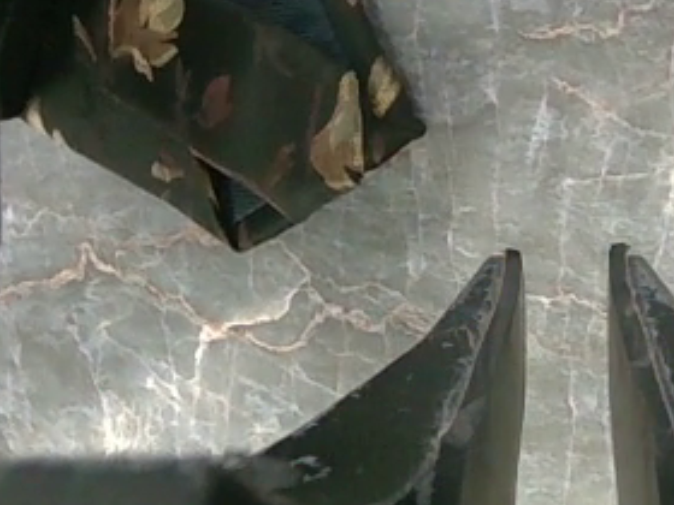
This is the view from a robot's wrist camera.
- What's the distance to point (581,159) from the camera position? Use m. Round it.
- around 0.19 meters
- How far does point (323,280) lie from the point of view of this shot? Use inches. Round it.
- around 10 inches
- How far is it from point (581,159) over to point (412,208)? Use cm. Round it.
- around 4 centimeters
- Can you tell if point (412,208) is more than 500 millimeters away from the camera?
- no
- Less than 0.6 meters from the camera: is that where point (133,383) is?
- yes
